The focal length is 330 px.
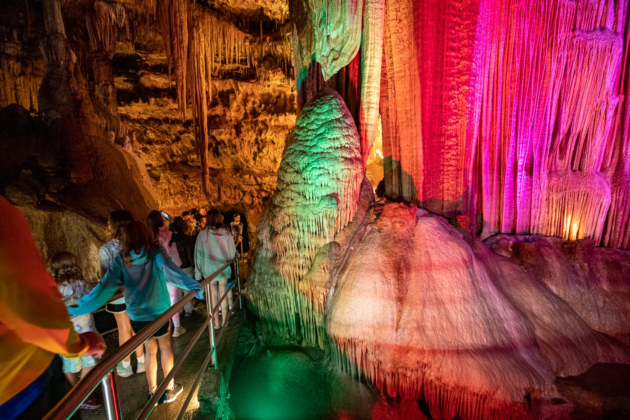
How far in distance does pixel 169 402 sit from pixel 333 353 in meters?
1.75

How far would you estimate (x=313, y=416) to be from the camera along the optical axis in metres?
3.44

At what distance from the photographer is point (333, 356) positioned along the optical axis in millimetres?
3682

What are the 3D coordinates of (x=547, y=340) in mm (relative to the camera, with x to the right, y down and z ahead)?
(2469, 1381, 3510)

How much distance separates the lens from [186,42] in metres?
6.93

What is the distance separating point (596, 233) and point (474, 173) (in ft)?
6.82

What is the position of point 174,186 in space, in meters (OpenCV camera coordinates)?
(-4.40, -0.75, 10.33)

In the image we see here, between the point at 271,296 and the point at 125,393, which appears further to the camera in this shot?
the point at 271,296

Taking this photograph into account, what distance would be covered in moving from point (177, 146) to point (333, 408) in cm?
909

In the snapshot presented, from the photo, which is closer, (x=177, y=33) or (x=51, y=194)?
(x=51, y=194)

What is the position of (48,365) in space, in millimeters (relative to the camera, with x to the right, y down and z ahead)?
(-987, 578, 1226)

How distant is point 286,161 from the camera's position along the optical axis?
13.9ft

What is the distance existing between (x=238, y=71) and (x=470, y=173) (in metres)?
7.54

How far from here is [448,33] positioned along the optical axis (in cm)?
412

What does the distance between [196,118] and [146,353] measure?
6377mm

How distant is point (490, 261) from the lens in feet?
13.2

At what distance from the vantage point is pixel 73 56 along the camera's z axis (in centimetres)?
590

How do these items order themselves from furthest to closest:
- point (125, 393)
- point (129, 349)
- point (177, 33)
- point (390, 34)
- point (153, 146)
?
point (153, 146) > point (177, 33) > point (390, 34) > point (125, 393) > point (129, 349)

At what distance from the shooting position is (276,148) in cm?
1039

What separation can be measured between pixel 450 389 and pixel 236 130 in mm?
9019

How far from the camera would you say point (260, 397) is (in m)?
3.63

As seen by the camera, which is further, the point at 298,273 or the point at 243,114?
the point at 243,114

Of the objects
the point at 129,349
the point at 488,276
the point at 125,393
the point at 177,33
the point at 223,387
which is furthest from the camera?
the point at 177,33
